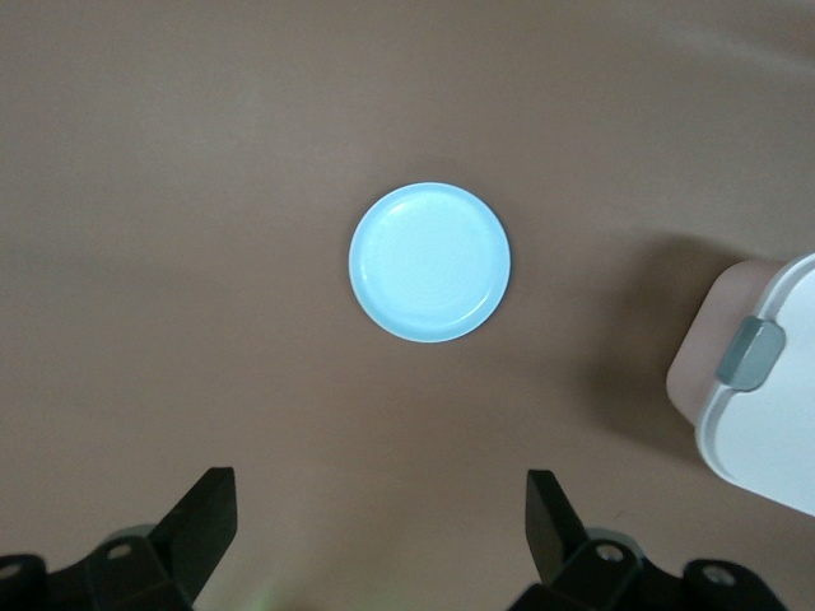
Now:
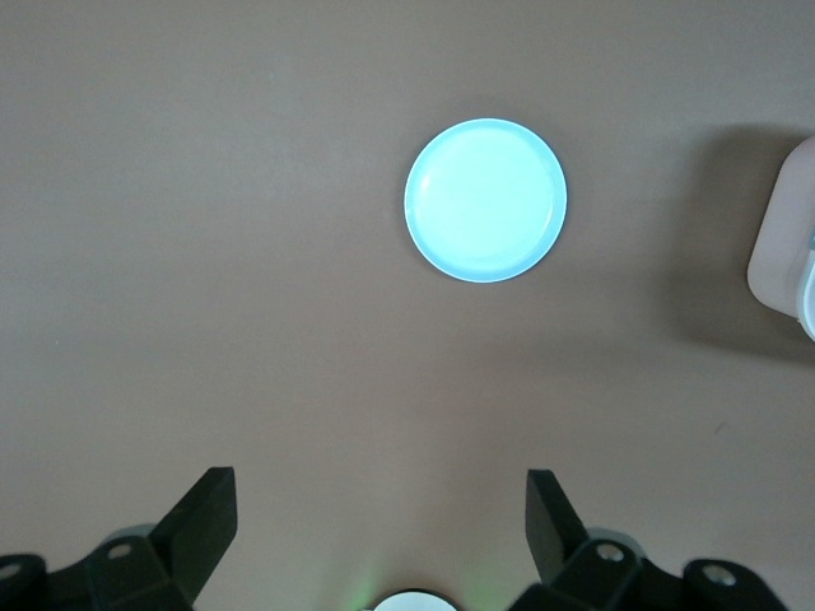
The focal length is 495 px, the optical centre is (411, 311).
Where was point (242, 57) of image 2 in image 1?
[211, 73]
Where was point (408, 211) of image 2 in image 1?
[352, 256]
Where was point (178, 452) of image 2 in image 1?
[83, 452]
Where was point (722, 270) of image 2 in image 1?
[645, 368]
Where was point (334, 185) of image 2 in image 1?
[284, 217]
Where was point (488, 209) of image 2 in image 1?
[431, 270]
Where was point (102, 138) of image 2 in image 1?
[52, 123]
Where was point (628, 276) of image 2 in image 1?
[556, 358]
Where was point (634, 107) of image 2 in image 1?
[588, 198]
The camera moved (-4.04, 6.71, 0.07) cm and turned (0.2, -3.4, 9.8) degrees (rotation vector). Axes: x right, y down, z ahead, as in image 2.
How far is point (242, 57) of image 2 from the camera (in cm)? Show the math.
Match in image 1: (211, 73)
Lens distortion: small
Without the rotation = (211, 73) rotated by (-0.2, 3.4, -9.8) degrees = (208, 115)
Parallax in y = 115 - 57 = 58 px
Pixels from centre = 115 - 311 = -196 px
Depth = (focal length * move down - pixels from centre * move ahead) / parallax = (495 * 6.71 - (-196) * 0.07) / 58 = (3321.45 - (-13.72)) / 58 = 3335.17 / 58 = 57.5 cm
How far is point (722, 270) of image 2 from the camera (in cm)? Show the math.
Match in image 1: (645, 368)
Lens distortion: small
Without the rotation = (645, 368) rotated by (-0.2, 3.4, -9.8) degrees = (689, 327)
Parallax in y = 327 - 270 = 57 px
Pixels from centre = 327 - 311 = 16 px
Depth = (focal length * move down - pixels from centre * move ahead) / parallax = (495 * 6.71 - 16 * 0.07) / 57 = (3321.45 - 1.12) / 57 = 3320.33 / 57 = 58.3 cm
